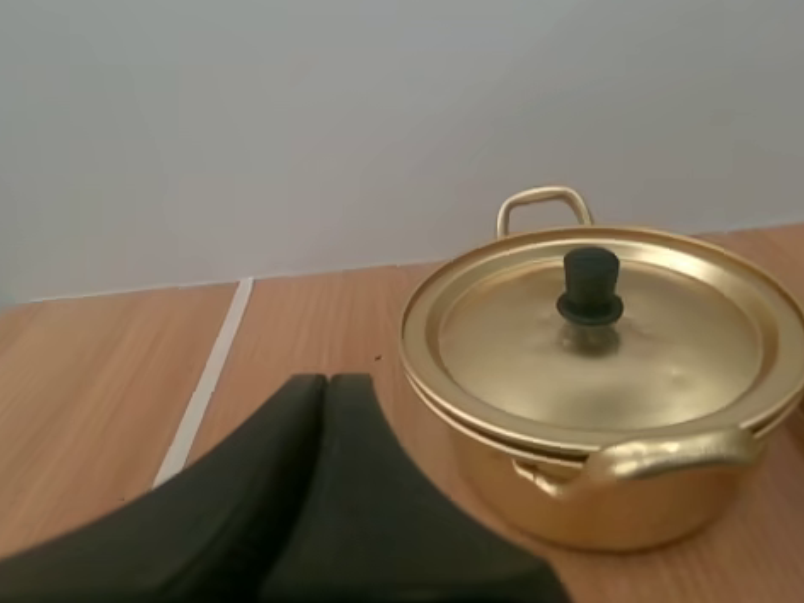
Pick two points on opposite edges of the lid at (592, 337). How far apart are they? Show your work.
Physical span: about 16.6 cm
Edges: (431, 276), (783, 411)
Span in the image = sqrt((783 - 431)^2 + (411 - 276)^2) = 377 px
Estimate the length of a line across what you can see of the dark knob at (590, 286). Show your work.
Physical span: about 3.3 cm
Edges: (590, 247), (590, 326)
Span in the image = 326 - 247 = 79 px
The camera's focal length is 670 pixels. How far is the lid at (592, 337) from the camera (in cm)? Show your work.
Depth = focal length * physical span / span in the image = 670 * 16.6 / 377 = 29.5 cm
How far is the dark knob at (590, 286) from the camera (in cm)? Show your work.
Depth = focal length * physical span / span in the image = 670 * 3.3 / 79 = 28.0 cm
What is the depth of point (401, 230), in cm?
49.3
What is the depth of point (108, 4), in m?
0.42
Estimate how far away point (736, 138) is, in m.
0.46
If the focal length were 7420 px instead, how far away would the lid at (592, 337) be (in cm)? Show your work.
Depth = focal length * physical span / span in the image = 7420 * 16.6 / 377 = 326.7 cm
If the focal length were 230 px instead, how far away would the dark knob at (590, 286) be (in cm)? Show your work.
Depth = focal length * physical span / span in the image = 230 * 3.3 / 79 = 9.6 cm
